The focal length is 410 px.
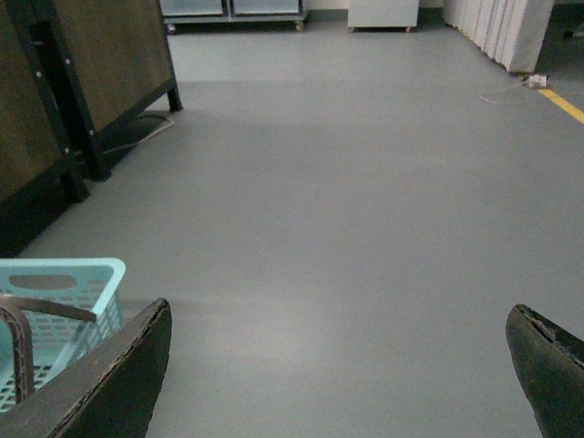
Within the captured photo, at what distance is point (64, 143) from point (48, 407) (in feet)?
4.09

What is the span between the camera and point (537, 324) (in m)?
0.09

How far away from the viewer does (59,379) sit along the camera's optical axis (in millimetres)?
70

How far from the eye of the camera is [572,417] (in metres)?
0.07

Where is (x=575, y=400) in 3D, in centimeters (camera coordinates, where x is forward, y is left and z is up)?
(7.5, -5.4, -3.4)

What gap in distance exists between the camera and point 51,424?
0.06 m

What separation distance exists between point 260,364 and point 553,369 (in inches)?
26.14

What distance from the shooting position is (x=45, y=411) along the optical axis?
6.5cm

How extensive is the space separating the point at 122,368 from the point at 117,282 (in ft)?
1.88

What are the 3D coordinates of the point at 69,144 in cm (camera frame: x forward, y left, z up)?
(115.7, 62.2, 20.9)

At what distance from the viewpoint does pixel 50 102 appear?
107.6 cm

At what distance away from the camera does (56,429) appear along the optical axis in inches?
2.42

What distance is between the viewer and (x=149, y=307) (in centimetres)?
9.0

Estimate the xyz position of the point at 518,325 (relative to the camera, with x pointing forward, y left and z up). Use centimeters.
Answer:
(9.2, -5.3, -2.5)

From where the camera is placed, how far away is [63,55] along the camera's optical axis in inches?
42.52
